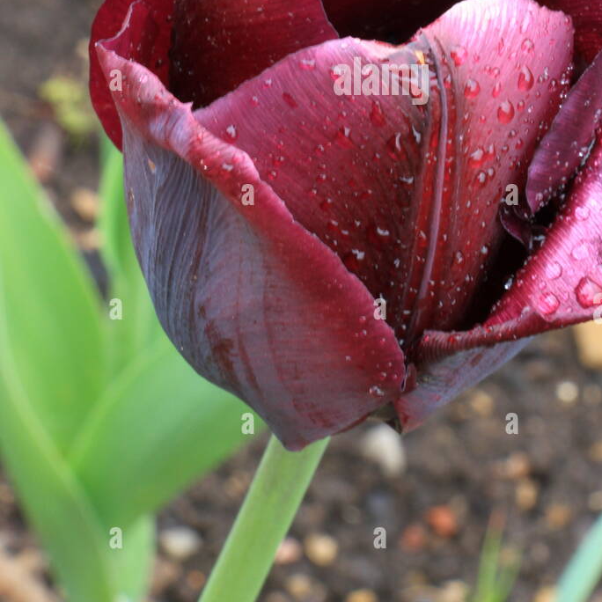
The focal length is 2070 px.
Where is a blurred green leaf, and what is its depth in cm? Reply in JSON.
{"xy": [154, 436], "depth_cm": 28.8}
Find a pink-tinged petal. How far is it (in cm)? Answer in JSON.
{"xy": [241, 269], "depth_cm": 18.5}
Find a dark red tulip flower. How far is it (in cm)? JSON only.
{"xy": [385, 102], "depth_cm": 18.5}
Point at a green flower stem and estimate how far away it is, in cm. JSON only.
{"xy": [251, 547], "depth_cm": 21.4}
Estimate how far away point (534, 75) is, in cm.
19.1
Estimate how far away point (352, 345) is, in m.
0.184
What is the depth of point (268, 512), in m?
0.210
